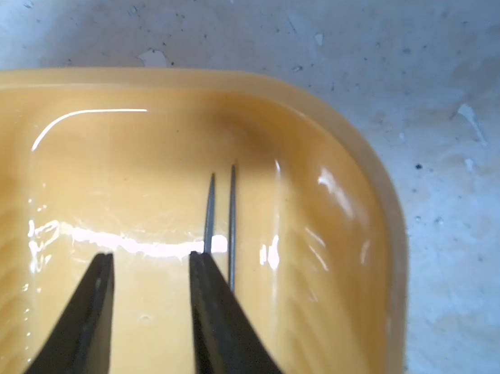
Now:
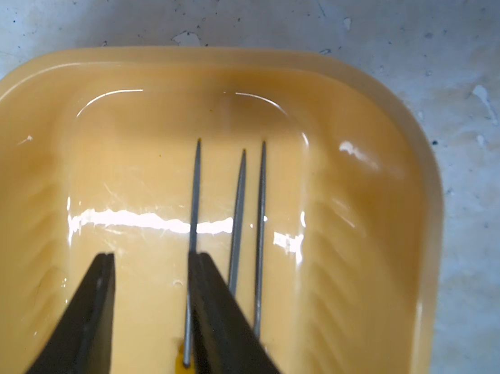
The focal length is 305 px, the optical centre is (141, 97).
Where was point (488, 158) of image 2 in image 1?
[479, 184]
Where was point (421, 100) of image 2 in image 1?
[402, 120]
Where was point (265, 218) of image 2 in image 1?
[236, 248]
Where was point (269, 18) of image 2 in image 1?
[236, 34]
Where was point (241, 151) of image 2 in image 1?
[210, 176]
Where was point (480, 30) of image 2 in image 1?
[463, 45]
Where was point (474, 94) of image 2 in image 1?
[459, 113]
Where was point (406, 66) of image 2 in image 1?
[384, 84]
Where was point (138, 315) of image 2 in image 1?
hidden
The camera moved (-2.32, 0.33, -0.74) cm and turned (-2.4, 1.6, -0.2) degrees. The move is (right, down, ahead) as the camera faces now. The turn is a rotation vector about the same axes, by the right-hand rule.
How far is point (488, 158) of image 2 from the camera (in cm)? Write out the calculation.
In image 1: (479, 184)
Lens distortion: small
Corrected for the turn = (479, 184) rotated by (2.4, -1.6, 0.2) degrees = (457, 169)
Disparity in x = 457 - 488 = -31 px
Pixels from centre = 457 - 141 = 316 px
Depth = (focal length * move right - pixels from centre * move ahead) / disparity = (305 * (-2.32) - 316 * (-0.74)) / (-31) = (-707.6 - (-233.84)) / (-31) = -473.76 / (-31) = 15.3 cm
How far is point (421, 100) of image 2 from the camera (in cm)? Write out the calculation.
In image 1: (402, 120)
Lens distortion: small
Corrected for the turn = (402, 120) rotated by (2.4, -1.6, 0.2) degrees = (387, 108)
Disparity in x = 387 - 421 = -34 px
Pixels from centre = 387 - 141 = 246 px
Depth = (focal length * move right - pixels from centre * move ahead) / disparity = (305 * (-2.32) - 246 * (-0.74)) / (-34) = (-707.6 - (-182.04)) / (-34) = -525.56 / (-34) = 15.5 cm
